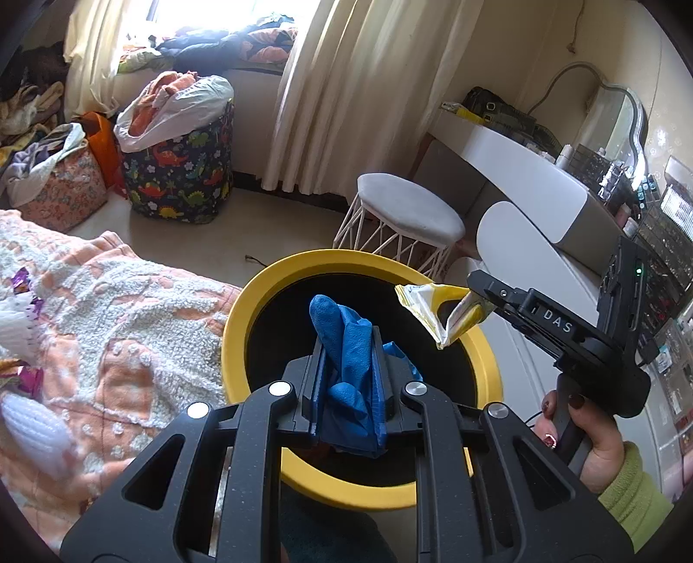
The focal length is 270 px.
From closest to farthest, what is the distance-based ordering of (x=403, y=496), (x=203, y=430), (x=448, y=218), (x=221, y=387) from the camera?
(x=203, y=430) → (x=403, y=496) → (x=221, y=387) → (x=448, y=218)

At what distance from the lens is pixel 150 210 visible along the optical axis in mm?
890

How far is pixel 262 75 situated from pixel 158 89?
19.13 inches

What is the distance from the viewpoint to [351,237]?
81.6 centimetres

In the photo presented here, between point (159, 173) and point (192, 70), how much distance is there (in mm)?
562

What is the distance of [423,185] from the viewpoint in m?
1.29

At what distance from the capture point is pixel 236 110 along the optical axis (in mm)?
1003

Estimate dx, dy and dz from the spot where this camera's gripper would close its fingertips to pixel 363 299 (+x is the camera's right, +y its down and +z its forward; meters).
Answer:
(0.021, -0.005, 0.203)

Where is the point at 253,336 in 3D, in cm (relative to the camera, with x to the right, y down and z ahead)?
(-8.1, 5.3, 21.9)

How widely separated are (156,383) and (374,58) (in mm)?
1241

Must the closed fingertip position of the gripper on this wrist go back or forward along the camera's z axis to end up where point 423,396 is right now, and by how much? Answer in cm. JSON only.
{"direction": "back", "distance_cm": 5.6}

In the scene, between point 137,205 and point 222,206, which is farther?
point 222,206

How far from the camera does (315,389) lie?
81 mm

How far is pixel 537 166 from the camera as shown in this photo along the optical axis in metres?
0.47

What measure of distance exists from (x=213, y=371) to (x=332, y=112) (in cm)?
111.5

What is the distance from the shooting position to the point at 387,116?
98.2cm

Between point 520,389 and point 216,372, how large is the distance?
52.8cm

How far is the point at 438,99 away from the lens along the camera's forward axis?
94.9cm

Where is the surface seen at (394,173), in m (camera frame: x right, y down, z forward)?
(0.232, -0.492, 1.208)

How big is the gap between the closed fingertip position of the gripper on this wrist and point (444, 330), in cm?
9.6

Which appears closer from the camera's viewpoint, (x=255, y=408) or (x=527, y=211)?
(x=255, y=408)

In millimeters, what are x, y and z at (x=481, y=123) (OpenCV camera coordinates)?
(568, -638, 878)

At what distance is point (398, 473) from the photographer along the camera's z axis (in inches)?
6.76

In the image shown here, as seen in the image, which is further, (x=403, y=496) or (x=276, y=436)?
(x=403, y=496)

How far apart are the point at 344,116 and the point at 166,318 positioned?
110.0 centimetres

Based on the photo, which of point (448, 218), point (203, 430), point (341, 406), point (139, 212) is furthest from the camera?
point (139, 212)

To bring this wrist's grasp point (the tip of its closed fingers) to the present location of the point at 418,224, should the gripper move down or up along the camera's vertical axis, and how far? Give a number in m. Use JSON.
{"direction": "up", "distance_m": 0.162}
